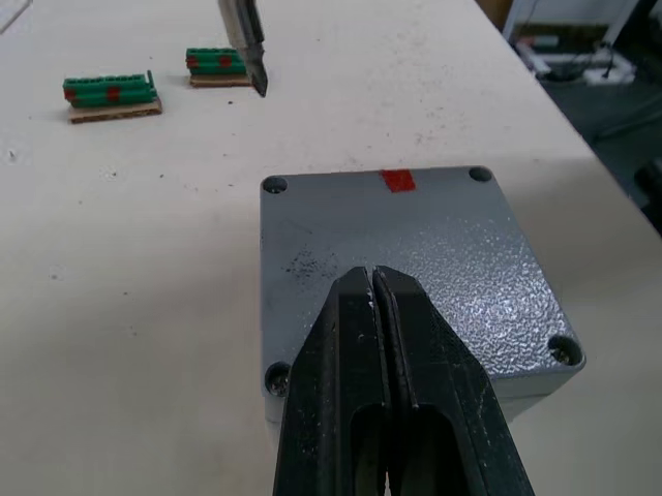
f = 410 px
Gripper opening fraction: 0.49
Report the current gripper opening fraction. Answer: The gripper opening fraction is 0.49.
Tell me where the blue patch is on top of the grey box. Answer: The patch on top of the grey box is red, not blue, and it is at the far edge.
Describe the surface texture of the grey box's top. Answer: It has a glossy, finely bumpy texture that catches the light.
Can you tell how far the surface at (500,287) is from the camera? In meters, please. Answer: 0.110 meters
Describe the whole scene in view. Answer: A grey box with a hole at each corner of its top sits on a pale, speckled work surface, with black gripper fingers in front of it. Two green ribbed pieces with red marks rest on thin brown bases toward the upper left, and a pointed metal tool tip hangs down near them. Beyond the edge of the surface at the upper right is a dark, cluttered area.
